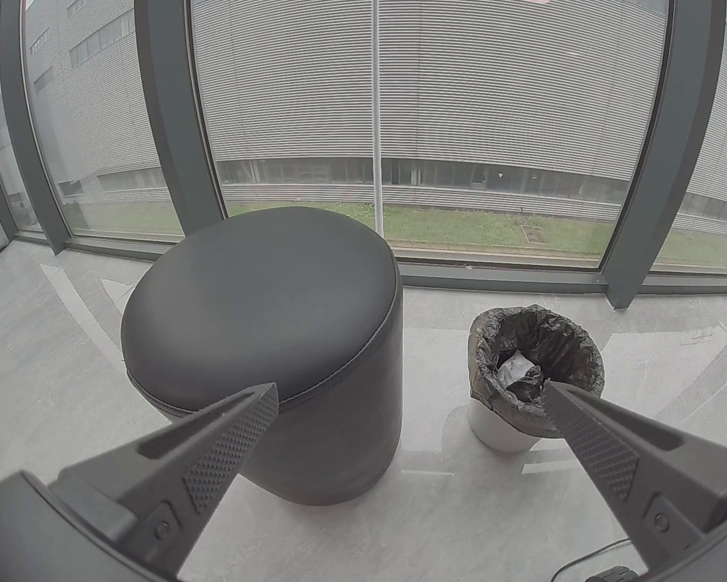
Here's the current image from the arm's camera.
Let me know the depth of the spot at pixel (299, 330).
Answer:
Approx. 9.1 inches
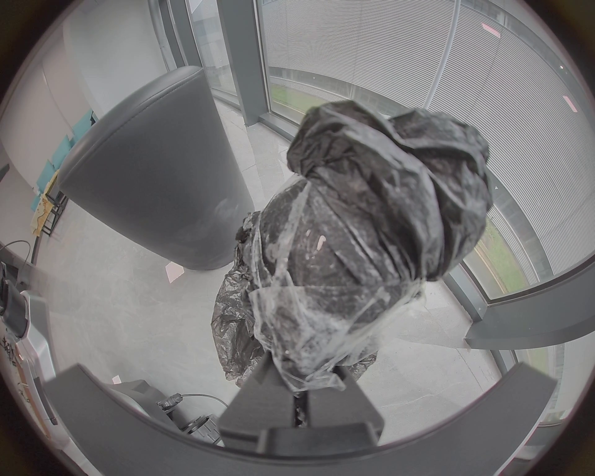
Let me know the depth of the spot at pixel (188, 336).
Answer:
Approx. 15.2 inches
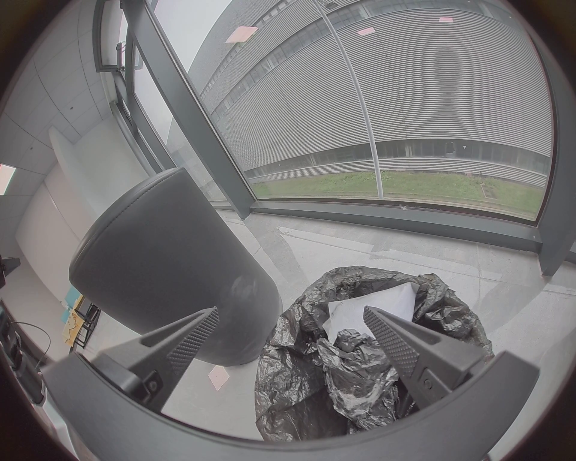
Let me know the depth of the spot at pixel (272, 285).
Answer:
Approx. 15.5 inches
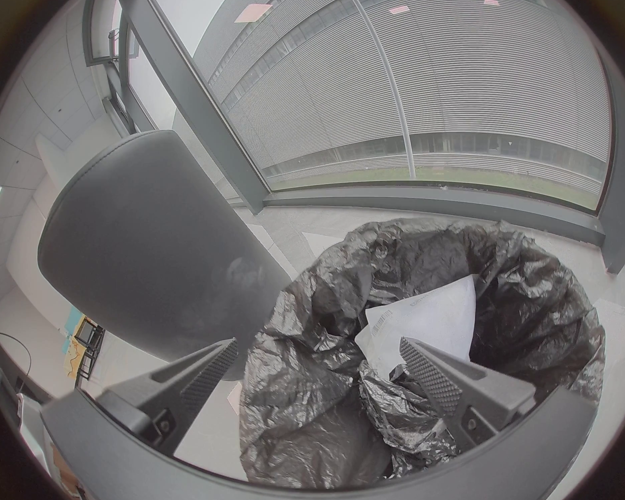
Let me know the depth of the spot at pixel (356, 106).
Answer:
Approx. 15.8 inches
